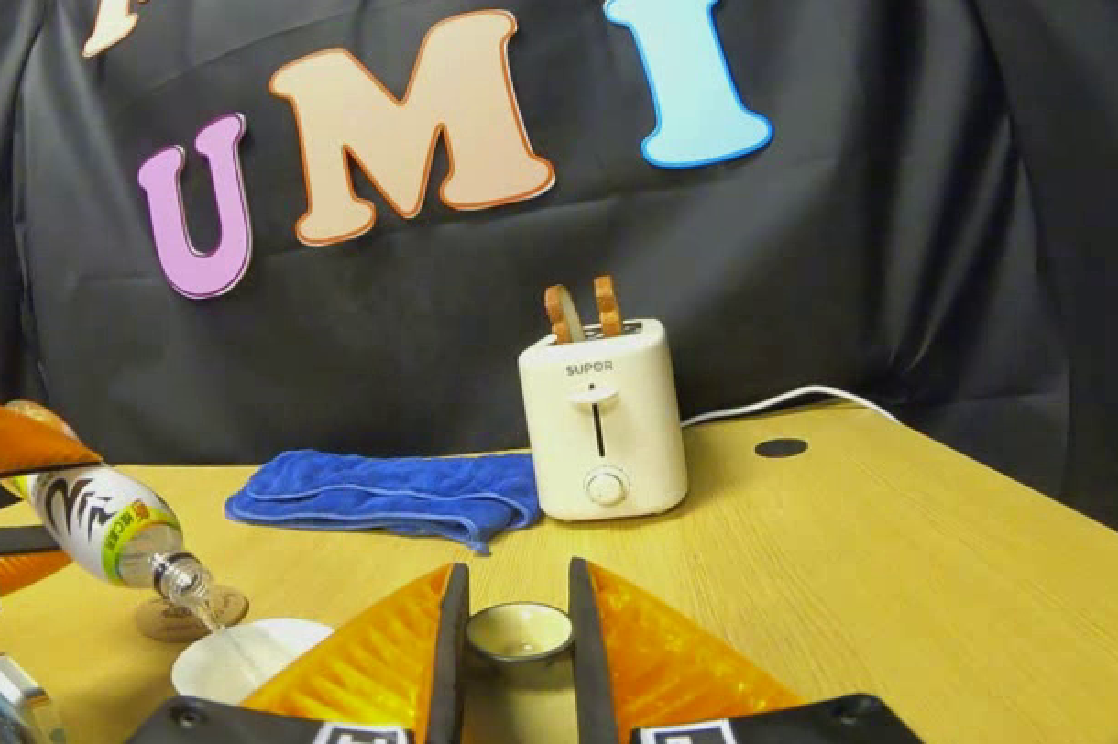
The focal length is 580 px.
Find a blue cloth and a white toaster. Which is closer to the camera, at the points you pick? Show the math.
Blue cloth: at (380, 493), depth ~ 53.0 cm
White toaster: at (602, 418), depth ~ 45.5 cm
Depths: 45.5 < 53.0
Closer to the camera: white toaster
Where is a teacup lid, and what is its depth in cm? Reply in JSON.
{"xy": [519, 634], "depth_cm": 11.4}
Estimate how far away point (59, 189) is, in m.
0.918
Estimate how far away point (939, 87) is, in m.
0.565
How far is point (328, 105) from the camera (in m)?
0.811
